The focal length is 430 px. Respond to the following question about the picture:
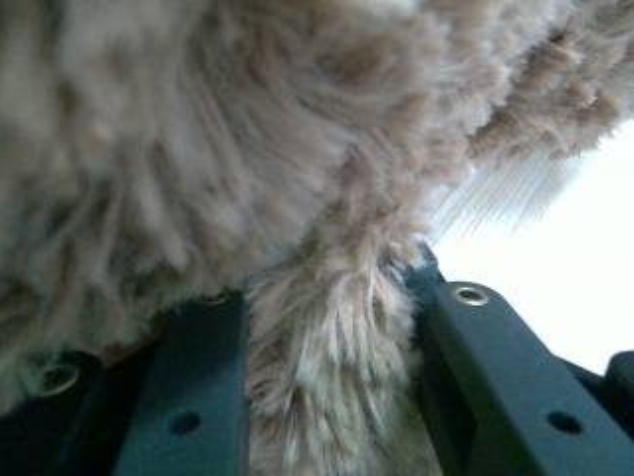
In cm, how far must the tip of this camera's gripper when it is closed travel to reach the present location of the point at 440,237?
4.1

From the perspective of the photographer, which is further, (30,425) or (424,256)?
(424,256)

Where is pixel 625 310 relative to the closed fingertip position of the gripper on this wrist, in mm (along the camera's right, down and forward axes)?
(109, 30, 47)

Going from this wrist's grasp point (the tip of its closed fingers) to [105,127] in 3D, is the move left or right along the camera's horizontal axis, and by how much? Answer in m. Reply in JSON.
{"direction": "left", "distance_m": 0.024}

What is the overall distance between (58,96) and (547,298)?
0.147 m

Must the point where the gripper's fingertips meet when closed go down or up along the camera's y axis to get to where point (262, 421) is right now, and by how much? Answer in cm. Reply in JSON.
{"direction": "down", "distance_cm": 3.7}

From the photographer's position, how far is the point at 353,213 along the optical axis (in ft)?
0.260

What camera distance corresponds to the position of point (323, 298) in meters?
0.078

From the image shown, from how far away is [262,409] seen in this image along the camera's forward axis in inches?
2.99

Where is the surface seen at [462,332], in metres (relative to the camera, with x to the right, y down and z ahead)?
(0.022, 0.015, 0.068)

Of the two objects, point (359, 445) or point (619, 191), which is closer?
point (359, 445)

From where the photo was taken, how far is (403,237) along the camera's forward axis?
0.084 m

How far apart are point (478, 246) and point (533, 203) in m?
0.038

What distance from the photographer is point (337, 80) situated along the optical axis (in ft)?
0.216

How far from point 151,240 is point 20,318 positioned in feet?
0.069

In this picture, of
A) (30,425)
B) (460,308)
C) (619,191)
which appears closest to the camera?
(30,425)

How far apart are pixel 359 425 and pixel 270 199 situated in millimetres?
43

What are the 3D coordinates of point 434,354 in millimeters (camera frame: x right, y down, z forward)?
(20, 20, 76)

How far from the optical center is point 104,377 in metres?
0.061

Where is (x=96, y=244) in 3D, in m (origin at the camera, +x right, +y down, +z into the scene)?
(-0.031, 0.001, 0.059)

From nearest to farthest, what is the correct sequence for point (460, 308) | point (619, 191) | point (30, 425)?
point (30, 425)
point (460, 308)
point (619, 191)

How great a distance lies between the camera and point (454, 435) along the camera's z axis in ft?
0.221

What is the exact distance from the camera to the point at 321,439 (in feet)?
0.247

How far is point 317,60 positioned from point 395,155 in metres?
0.023

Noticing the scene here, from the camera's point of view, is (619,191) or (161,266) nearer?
(161,266)

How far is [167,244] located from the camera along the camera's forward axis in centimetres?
6.4

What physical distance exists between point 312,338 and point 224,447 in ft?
0.103
